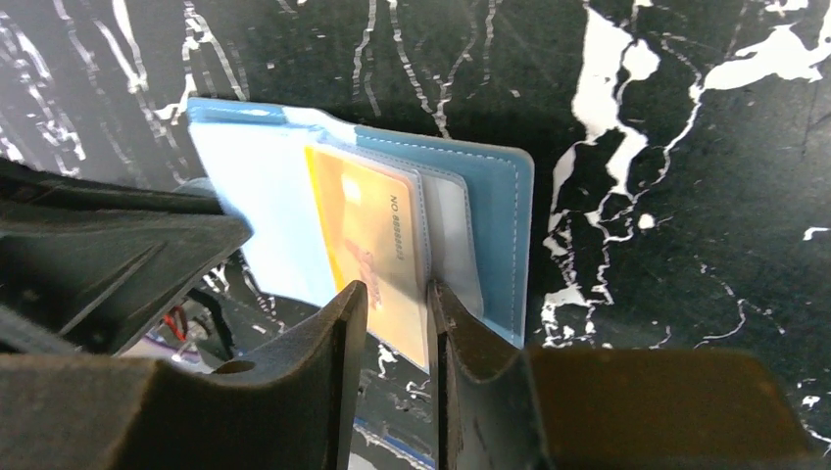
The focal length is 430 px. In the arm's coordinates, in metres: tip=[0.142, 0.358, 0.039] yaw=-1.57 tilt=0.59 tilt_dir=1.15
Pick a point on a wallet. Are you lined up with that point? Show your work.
Wallet: at (393, 210)
Where the gripper would land: (407, 274)
Offset right in the picture ≈ -0.006 m
Offset up in the picture ≈ 0.026 m
Picture right, in the arm's axes = (cos(yaw), sin(yaw)) = (cos(-1.57), sin(-1.57)) = (0.001, -1.000)
Picture up, in the arm's axes = (-sin(yaw), cos(yaw)) = (1.000, 0.001)
Move = offset right * picture right + offset up * picture up = -0.006 * (0.001, -1.000) + 0.026 * (1.000, 0.001) = (0.026, 0.006) m
Target = tip + move = (0.142, 0.358) + (0.026, 0.006) = (0.168, 0.364) m
Distance to move = sqrt(0.026^2 + 0.006^2) = 0.027 m
Lined up (within 0.02 m)? 0.027 >= 0.02, so no
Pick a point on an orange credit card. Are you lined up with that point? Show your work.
Orange credit card: at (362, 195)
Where the gripper would land: (407, 274)
Offset right in the picture ≈ -0.021 m
Offset up in the picture ≈ 0.026 m
Picture right, in the arm's axes = (cos(yaw), sin(yaw)) = (cos(-1.57), sin(-1.57)) = (0.001, -1.000)
Picture up, in the arm's axes = (-sin(yaw), cos(yaw)) = (1.000, 0.001)
Move = offset right * picture right + offset up * picture up = -0.021 * (0.001, -1.000) + 0.026 * (1.000, 0.001) = (0.026, 0.021) m
Target = tip + move = (0.142, 0.358) + (0.026, 0.021) = (0.168, 0.379) m
Distance to move = sqrt(0.026^2 + 0.021^2) = 0.033 m
Lined up (within 0.02 m)? 0.033 >= 0.02, so no
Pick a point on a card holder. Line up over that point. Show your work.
Card holder: at (252, 136)
Where the gripper would land: (407, 274)
Offset right in the picture ≈ -0.074 m
Offset up in the picture ≈ 0.036 m
Picture right, in the arm's axes = (cos(yaw), sin(yaw)) = (cos(-1.57), sin(-1.57)) = (0.001, -1.000)
Picture up, in the arm's axes = (-sin(yaw), cos(yaw)) = (1.000, 0.001)
Move = offset right * picture right + offset up * picture up = -0.074 * (0.001, -1.000) + 0.036 * (1.000, 0.001) = (0.036, 0.074) m
Target = tip + move = (0.142, 0.358) + (0.036, 0.074) = (0.178, 0.432) m
Distance to move = sqrt(0.036^2 + 0.074^2) = 0.082 m
Lined up already (within 0.02 m)? 0.082 >= 0.02, so no
